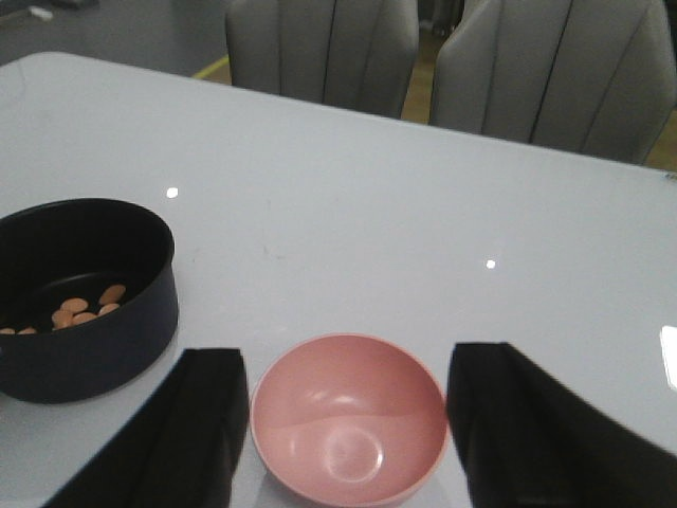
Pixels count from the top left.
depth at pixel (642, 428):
42.5 centimetres.
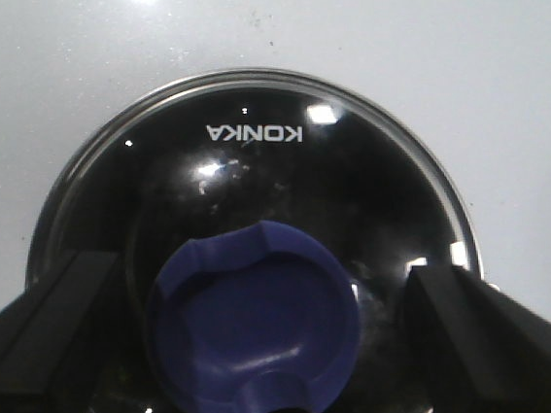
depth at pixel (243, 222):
16.8 centimetres.
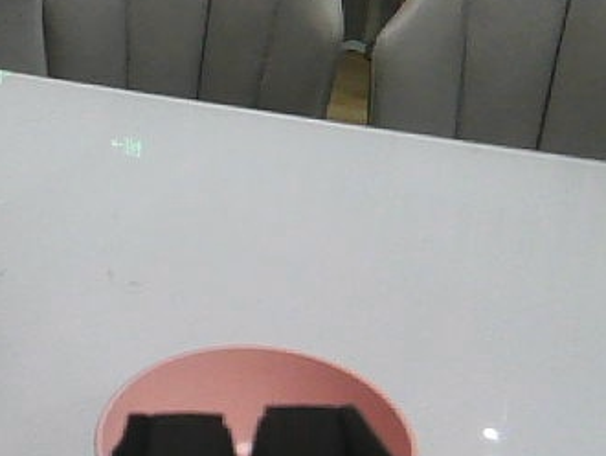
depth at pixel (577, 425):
50.1 centimetres.
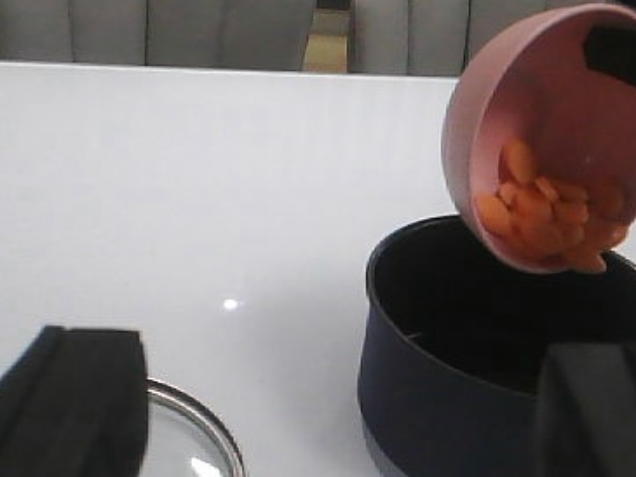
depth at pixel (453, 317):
55.1 centimetres.
